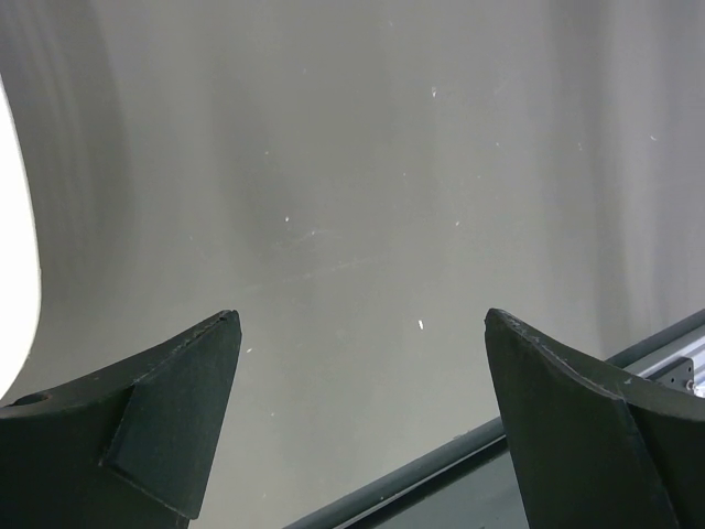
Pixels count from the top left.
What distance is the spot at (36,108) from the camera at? 224 millimetres.
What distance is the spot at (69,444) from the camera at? 64 millimetres.
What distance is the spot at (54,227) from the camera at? 234 millimetres.
